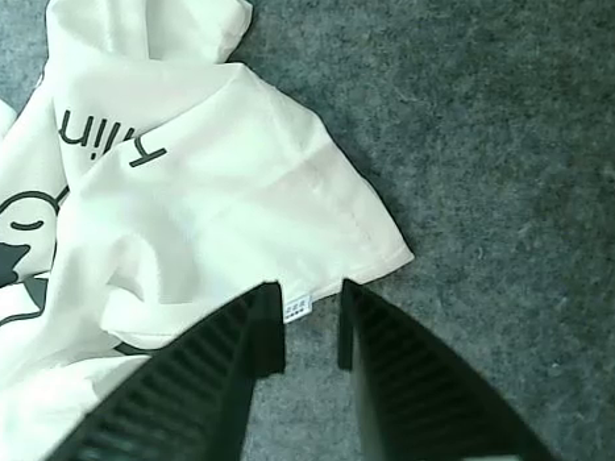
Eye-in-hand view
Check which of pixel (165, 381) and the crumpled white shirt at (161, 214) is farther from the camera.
crumpled white shirt at (161, 214)
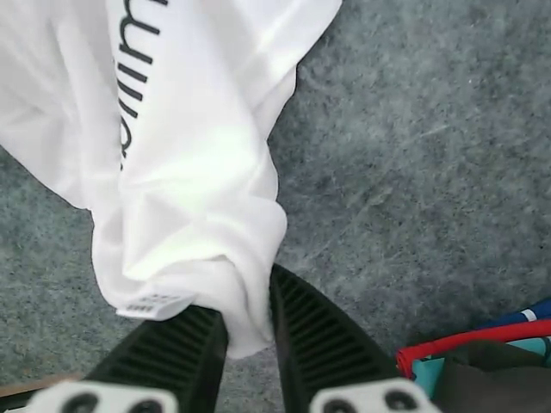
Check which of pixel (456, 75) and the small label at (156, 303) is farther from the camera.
pixel (456, 75)
